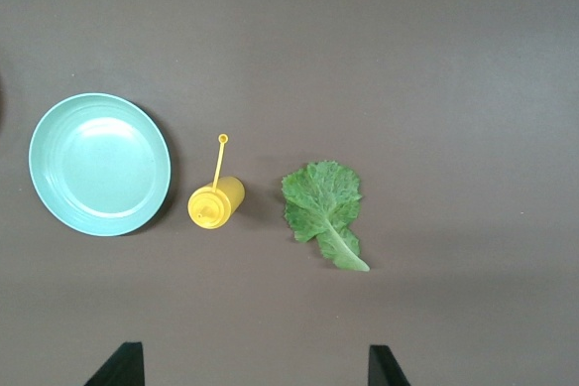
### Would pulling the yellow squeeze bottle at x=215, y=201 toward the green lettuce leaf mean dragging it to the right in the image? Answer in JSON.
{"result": "yes"}

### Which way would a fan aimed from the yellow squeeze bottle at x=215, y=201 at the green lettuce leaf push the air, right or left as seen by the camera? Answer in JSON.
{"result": "right"}

